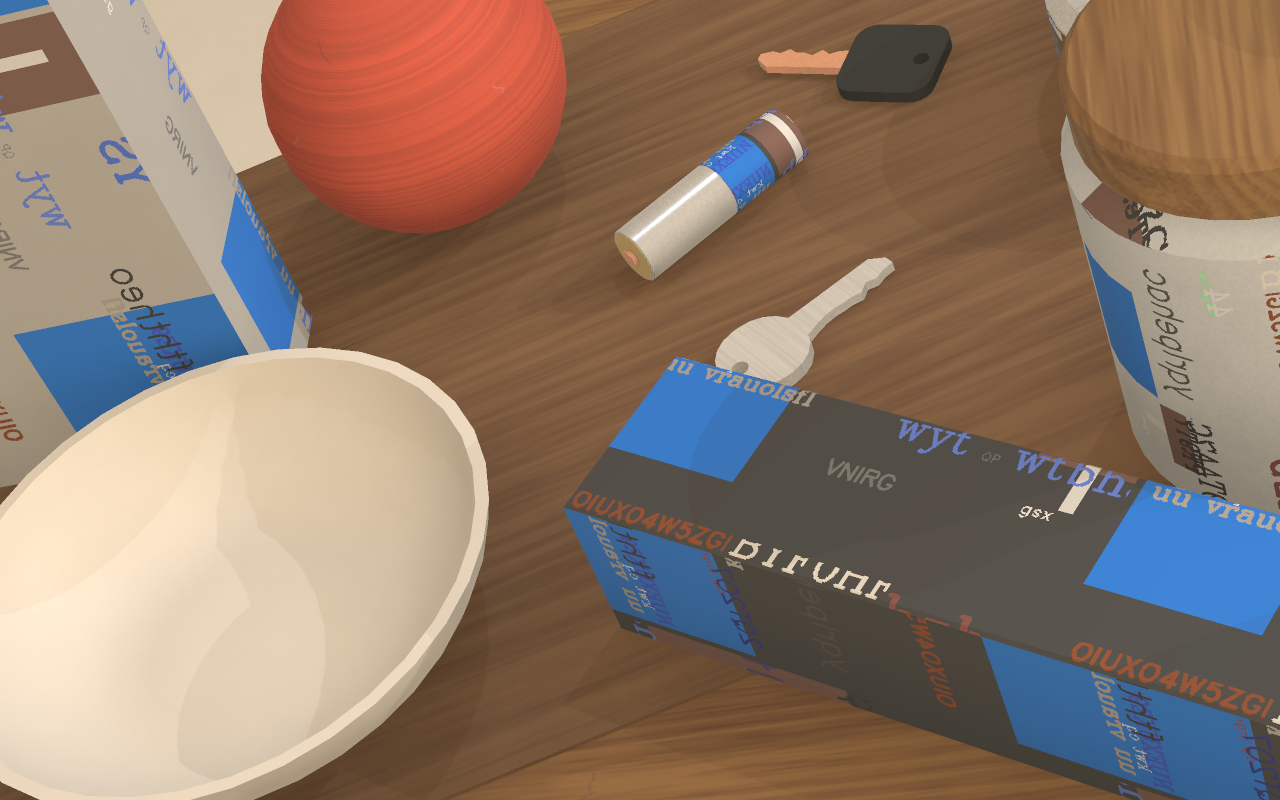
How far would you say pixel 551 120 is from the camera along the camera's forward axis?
66.7 centimetres

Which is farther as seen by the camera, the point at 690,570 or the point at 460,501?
the point at 460,501

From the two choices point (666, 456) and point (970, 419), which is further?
point (970, 419)

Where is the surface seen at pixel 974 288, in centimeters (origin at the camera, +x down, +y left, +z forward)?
(-2.5, -7.5, 62.4)

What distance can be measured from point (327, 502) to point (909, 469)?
0.155 metres

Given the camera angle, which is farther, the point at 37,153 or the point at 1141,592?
the point at 37,153

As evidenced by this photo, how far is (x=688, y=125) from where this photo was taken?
0.694 m

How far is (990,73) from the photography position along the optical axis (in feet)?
2.208

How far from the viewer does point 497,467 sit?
63.1 cm

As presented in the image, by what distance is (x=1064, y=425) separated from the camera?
1.928 ft

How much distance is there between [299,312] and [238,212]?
0.037 metres

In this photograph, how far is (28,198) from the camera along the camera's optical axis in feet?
1.997

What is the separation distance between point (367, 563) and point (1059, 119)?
0.629 feet

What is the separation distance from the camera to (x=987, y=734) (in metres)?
0.530

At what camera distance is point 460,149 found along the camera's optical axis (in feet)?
2.130

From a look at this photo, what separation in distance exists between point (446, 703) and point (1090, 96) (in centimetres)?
18.8

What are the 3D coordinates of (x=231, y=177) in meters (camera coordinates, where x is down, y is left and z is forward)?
(-0.052, 0.095, 0.650)
